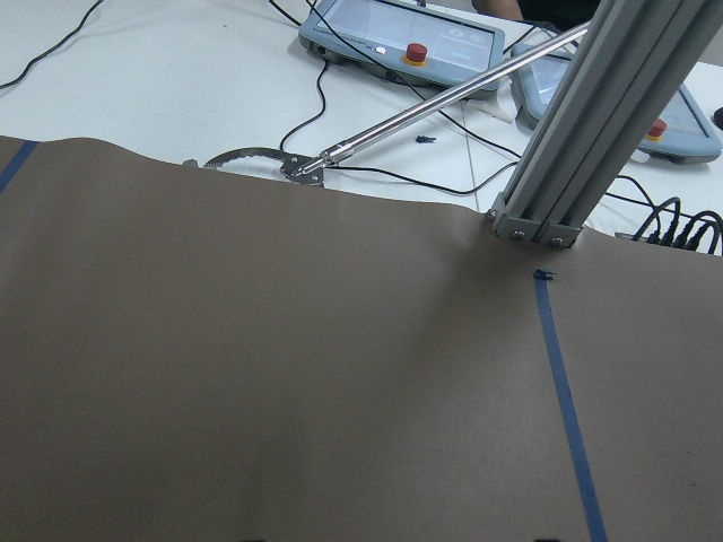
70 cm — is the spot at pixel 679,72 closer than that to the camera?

Yes

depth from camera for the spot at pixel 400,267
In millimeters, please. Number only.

388

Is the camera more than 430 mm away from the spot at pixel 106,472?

No

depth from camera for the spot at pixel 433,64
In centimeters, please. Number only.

75.0

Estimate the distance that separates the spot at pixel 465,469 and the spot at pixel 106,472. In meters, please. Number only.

0.190

